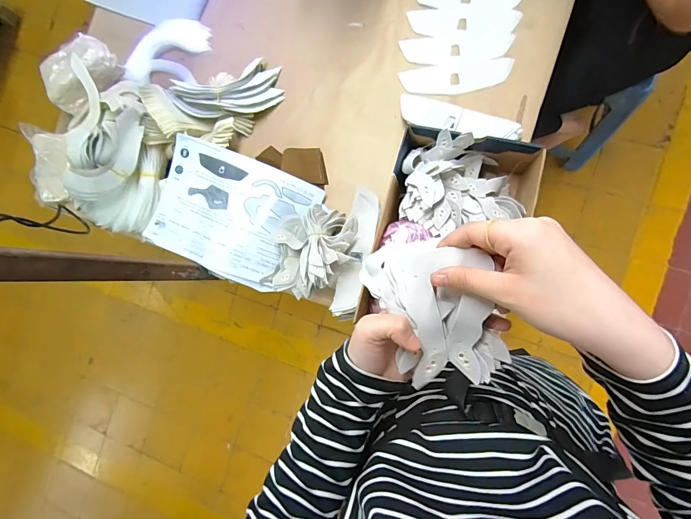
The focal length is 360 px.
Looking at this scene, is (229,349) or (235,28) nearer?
(235,28)

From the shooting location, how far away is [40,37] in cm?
156.9

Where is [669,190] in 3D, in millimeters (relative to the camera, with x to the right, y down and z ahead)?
(1097, -235, 1209)

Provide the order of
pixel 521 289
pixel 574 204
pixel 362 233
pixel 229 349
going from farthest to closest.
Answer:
pixel 229 349
pixel 574 204
pixel 362 233
pixel 521 289

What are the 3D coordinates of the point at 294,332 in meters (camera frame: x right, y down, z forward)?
(-0.199, 0.288, 1.397)

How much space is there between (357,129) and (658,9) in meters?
0.525

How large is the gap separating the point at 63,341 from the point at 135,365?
33.5cm

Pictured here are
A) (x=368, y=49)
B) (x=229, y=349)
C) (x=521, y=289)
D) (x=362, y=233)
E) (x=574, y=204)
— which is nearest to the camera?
(x=521, y=289)

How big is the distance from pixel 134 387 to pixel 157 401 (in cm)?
11.6

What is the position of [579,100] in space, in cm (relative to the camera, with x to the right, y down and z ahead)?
(55.7, -37.9, 84.9)

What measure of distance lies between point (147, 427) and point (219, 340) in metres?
0.466

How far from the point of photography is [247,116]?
2.316 feet

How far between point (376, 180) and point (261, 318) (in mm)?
943

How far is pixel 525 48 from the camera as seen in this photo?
626 millimetres

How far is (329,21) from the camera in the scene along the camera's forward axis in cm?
69.9

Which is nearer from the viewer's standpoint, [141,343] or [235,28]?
[235,28]

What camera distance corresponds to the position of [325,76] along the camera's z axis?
2.300 ft

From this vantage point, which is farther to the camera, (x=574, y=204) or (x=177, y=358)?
(x=177, y=358)

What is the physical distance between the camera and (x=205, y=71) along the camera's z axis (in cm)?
72.9

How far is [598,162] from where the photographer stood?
1.227 metres

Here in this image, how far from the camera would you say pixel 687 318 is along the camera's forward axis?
3.940ft

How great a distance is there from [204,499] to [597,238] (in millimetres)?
1784

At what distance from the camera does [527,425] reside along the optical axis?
1.078ft
